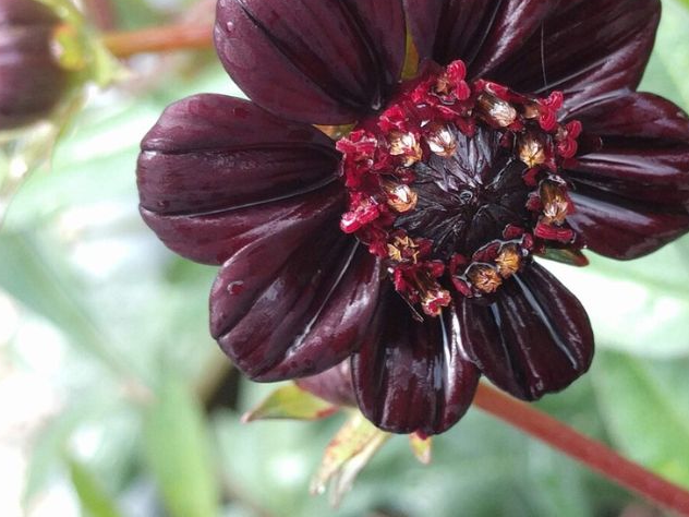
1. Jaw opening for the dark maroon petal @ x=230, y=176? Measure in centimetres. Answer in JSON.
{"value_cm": 1.3}
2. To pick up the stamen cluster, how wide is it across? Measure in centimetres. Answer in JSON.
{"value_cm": 1.7}
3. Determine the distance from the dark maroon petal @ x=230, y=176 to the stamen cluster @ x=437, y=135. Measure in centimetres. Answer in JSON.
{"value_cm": 1.5}
